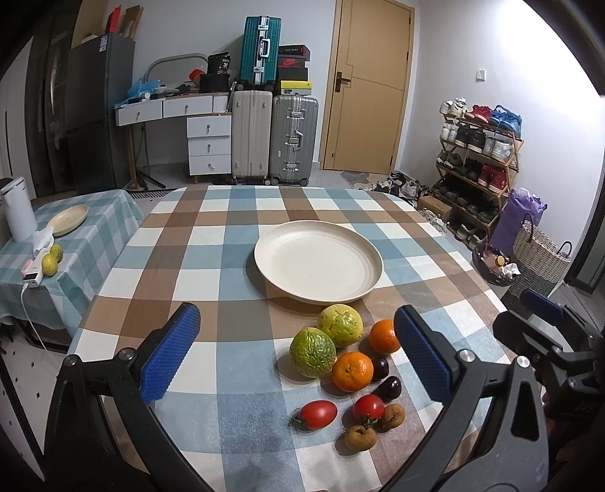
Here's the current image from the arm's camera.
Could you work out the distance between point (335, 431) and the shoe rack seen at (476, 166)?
6.8 feet

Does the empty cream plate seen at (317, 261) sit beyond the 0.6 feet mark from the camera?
Yes

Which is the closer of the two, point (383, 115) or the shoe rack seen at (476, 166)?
The shoe rack seen at (476, 166)

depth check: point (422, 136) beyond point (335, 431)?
Yes

